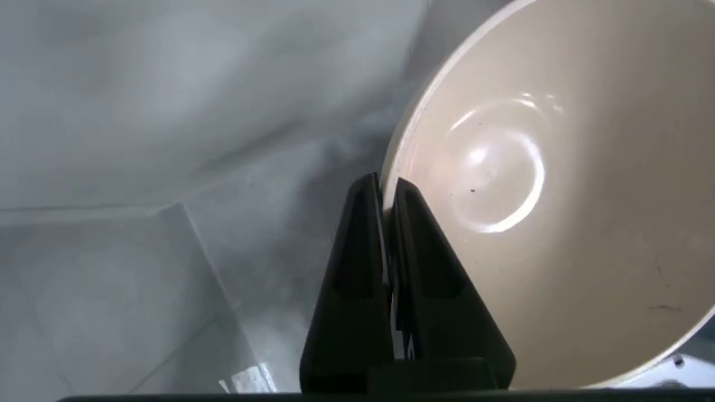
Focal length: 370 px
Q1. Is the point at (x=229, y=279) or is the point at (x=164, y=70) the farther one from the camera?
A1. the point at (x=229, y=279)

Q2. Is the point at (x=258, y=258) or is the point at (x=499, y=265) the farther one from the camera?
A2. the point at (x=258, y=258)

Q3. Is the point at (x=246, y=287) or is the point at (x=97, y=64) the farther one from the camera?
A3. the point at (x=246, y=287)

Q4. Roughly how far is the point at (x=523, y=173) from the point at (x=229, y=279) in the actual scene?
A4. 687 mm

